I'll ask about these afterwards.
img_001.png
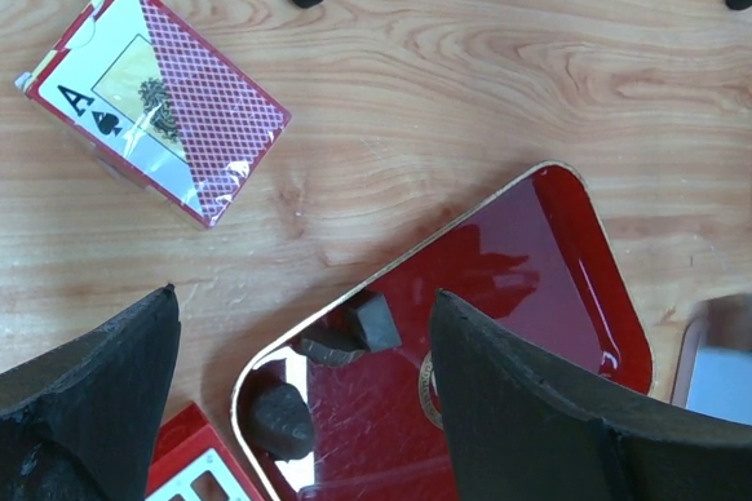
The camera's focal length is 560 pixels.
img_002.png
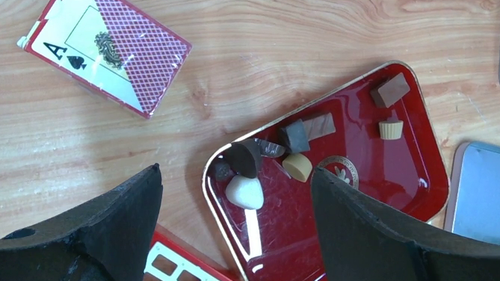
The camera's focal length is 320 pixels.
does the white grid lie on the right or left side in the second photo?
Left.
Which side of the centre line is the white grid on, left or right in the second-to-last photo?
Left.
